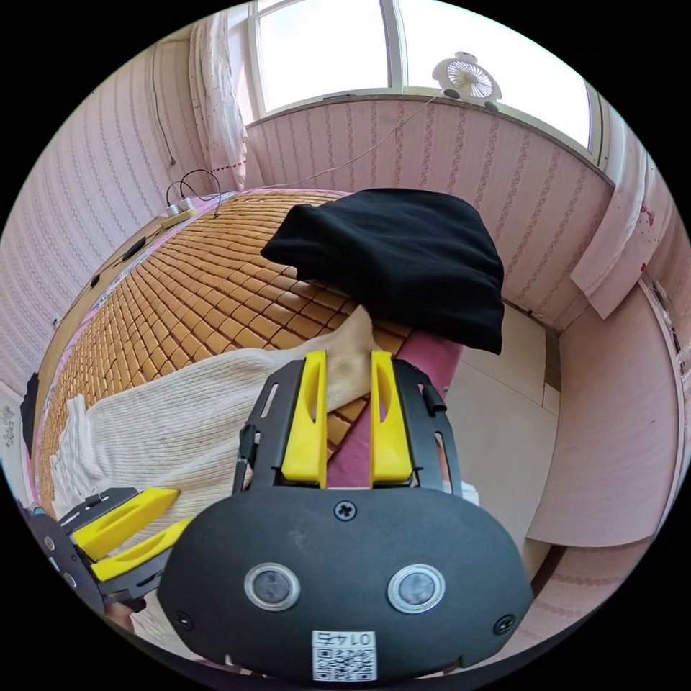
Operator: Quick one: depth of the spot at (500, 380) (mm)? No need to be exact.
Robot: 821
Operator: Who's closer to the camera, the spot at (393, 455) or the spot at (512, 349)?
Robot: spot at (393, 455)
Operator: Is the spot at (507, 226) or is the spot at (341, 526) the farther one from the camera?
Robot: spot at (507, 226)
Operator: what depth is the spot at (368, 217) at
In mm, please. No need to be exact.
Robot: 274
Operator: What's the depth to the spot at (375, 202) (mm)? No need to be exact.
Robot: 321
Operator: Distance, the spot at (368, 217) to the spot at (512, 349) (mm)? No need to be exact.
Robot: 1096
